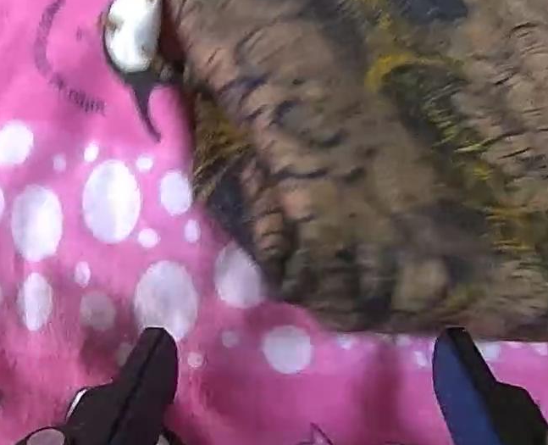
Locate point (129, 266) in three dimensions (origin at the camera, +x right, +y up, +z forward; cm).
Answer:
(-4.2, -1.3, 14.5)

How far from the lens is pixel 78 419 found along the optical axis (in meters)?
0.083

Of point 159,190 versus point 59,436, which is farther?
point 159,190

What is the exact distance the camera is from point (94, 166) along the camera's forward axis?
0.497ft

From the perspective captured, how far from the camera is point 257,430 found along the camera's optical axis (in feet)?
0.430

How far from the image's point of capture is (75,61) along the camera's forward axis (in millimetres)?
160

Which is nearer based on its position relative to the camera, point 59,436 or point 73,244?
point 59,436

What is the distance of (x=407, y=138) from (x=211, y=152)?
65mm

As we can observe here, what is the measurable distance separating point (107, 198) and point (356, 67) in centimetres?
9.0

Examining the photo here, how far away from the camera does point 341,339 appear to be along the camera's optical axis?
150 mm

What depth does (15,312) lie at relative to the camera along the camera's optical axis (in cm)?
13.1

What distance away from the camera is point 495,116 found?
0.621 ft

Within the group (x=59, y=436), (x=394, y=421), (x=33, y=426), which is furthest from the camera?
(x=394, y=421)

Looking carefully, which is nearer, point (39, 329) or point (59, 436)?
point (59, 436)

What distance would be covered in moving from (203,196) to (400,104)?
73 mm

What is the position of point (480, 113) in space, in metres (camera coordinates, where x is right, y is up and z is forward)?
(0.079, 0.042, 0.187)

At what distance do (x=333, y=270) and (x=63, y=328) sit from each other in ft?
0.245

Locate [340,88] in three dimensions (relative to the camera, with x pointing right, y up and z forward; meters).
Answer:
(0.020, 0.041, 0.156)

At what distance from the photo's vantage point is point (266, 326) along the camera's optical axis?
14.6 cm

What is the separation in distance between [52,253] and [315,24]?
0.354 feet

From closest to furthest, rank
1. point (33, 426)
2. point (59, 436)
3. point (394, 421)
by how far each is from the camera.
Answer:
point (59, 436) → point (33, 426) → point (394, 421)

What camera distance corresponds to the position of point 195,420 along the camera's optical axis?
0.128 meters

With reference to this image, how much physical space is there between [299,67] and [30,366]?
0.114 meters
